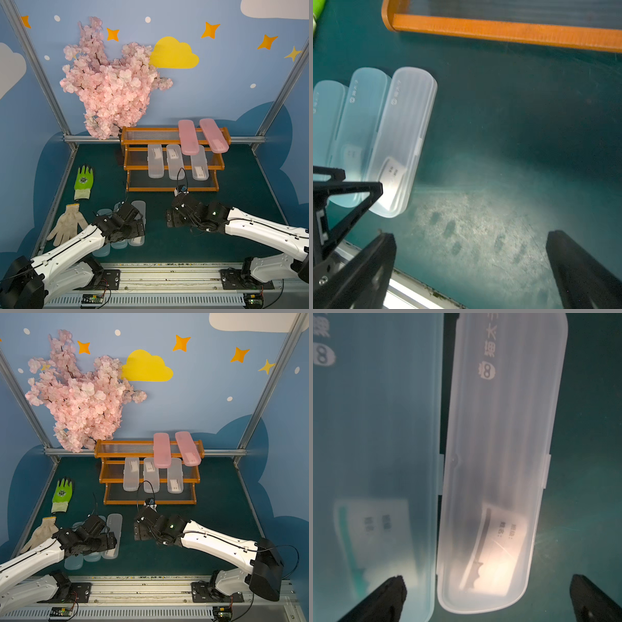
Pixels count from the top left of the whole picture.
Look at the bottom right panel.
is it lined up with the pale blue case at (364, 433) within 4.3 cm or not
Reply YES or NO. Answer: NO
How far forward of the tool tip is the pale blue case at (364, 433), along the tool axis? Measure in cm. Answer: 3.3 cm
